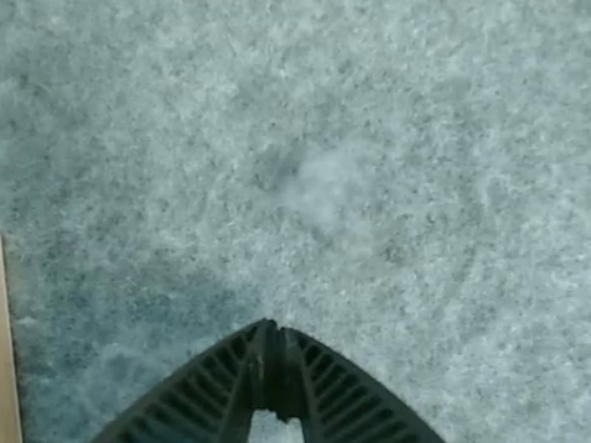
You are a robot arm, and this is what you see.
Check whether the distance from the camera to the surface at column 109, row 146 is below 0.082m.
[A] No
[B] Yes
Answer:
A
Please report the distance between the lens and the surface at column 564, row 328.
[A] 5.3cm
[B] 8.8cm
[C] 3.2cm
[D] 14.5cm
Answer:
D
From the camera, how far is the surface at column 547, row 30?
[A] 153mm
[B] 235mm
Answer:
A
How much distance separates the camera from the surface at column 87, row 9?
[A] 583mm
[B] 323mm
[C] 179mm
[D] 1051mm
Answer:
C
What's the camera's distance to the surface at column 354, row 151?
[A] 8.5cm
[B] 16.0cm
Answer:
B
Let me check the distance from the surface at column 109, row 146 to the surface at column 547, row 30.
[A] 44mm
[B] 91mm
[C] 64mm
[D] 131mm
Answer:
D
